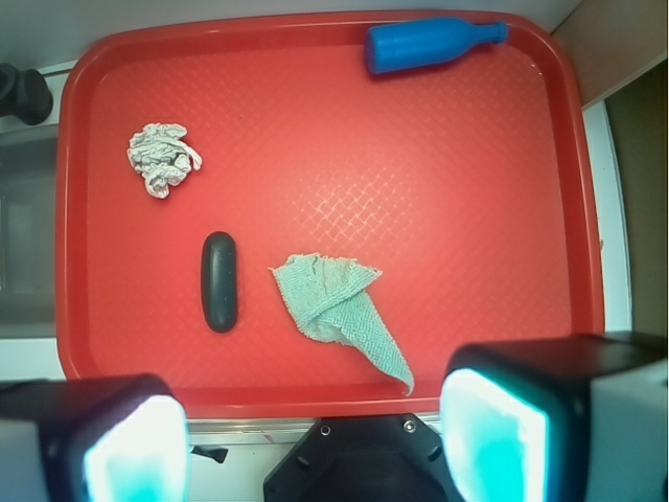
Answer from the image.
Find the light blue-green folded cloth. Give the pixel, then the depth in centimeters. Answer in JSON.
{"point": [340, 307], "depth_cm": 27.0}
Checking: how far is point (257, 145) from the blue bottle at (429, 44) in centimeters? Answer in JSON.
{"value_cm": 16.5}
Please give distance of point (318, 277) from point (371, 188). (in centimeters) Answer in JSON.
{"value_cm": 8.8}
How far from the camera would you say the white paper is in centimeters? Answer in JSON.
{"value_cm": 28.5}
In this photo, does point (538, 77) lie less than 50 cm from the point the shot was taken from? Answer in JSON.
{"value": true}
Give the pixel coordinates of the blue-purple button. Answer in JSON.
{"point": null}
